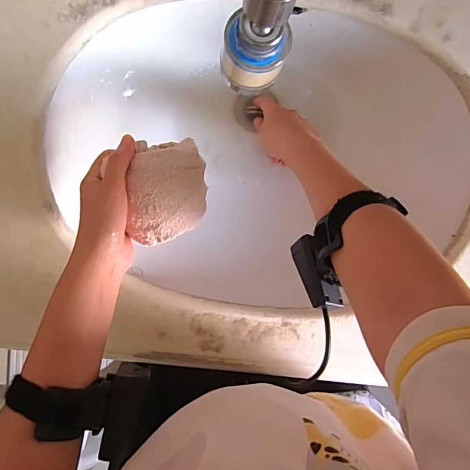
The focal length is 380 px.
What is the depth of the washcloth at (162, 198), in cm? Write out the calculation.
Edges: (167, 142), (166, 242)
Physical size ≈ 9.6 cm
Size in the image = √((167 − 166)² + (242 − 142)²) = 100 px
Depth = focal length × physical size ÷ size in the image = 380 × 9.6 ÷ 100 = 36.5 cm
